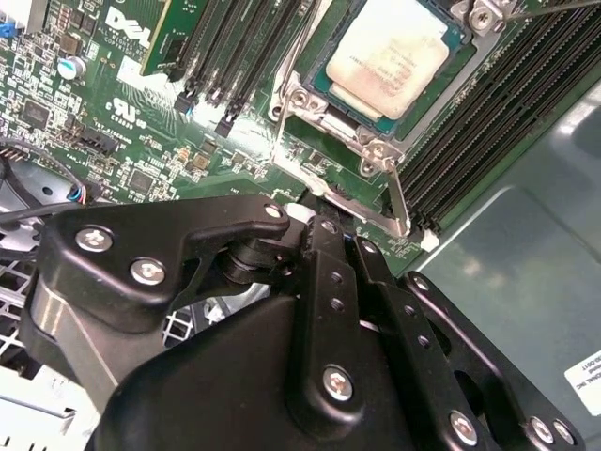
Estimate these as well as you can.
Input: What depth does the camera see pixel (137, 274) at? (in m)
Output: About 0.068m.
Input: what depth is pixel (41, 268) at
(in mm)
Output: The camera is 67mm from pixel (41, 268).
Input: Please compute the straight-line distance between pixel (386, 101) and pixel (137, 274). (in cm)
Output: Approximately 14.1cm.
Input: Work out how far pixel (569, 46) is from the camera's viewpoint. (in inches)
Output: I'd say 6.4in.
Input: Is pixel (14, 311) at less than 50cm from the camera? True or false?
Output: true
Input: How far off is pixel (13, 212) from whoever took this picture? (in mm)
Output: That's 195mm.
